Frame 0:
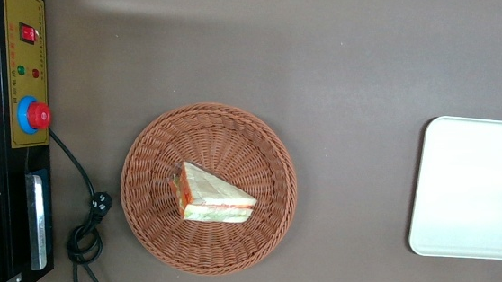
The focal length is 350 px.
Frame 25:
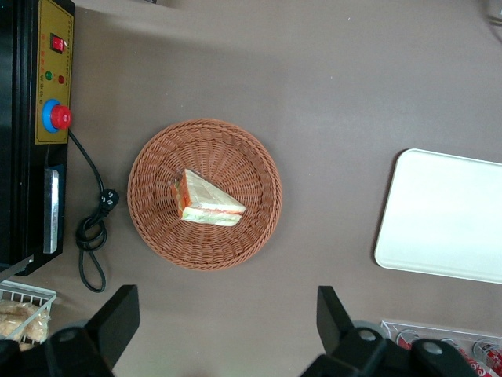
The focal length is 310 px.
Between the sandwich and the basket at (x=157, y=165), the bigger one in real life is the basket.
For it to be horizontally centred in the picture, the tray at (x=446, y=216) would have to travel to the left.
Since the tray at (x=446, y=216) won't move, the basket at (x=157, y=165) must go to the right in the image to meet it.
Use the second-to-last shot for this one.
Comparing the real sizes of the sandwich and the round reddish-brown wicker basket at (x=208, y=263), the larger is the round reddish-brown wicker basket.
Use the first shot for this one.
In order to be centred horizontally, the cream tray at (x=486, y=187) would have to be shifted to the left.
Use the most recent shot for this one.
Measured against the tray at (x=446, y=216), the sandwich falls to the left in the image.
